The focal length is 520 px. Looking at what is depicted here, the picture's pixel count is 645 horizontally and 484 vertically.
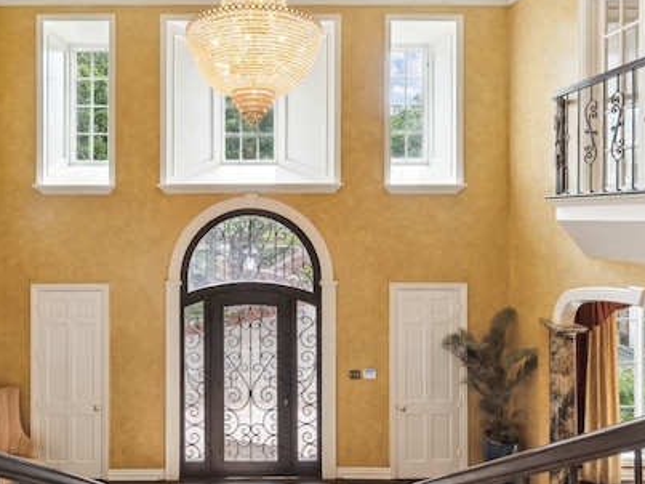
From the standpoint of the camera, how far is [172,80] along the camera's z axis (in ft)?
20.8

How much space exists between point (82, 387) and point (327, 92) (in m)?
4.87

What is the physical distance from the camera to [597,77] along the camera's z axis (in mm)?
4281

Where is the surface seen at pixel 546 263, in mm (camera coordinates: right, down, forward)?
(2459, 232, 6224)

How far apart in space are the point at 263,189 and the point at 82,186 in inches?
88.3

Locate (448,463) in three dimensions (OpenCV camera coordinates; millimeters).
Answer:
(1553, 2798, 6960)

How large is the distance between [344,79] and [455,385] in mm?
4121

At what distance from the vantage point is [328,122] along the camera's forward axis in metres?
6.63

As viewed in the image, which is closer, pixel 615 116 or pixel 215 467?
pixel 615 116

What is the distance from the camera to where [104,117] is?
21.5ft

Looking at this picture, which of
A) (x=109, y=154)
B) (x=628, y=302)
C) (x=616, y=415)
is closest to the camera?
(x=628, y=302)

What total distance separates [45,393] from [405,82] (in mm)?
6204

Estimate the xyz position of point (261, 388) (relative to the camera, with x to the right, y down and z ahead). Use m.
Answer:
(-0.82, 1.92, 6.83)

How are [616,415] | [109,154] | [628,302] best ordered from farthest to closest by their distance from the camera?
1. [616,415]
2. [109,154]
3. [628,302]

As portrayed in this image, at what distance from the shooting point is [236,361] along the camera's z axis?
677 cm

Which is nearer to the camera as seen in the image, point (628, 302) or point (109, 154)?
point (628, 302)

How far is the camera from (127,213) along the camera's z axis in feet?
20.6

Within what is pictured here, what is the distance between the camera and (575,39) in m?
5.62

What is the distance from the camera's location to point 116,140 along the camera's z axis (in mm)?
6186

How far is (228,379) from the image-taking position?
676cm

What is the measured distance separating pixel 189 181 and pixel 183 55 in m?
1.65

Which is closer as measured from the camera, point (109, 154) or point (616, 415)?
point (109, 154)

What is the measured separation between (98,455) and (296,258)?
139 inches
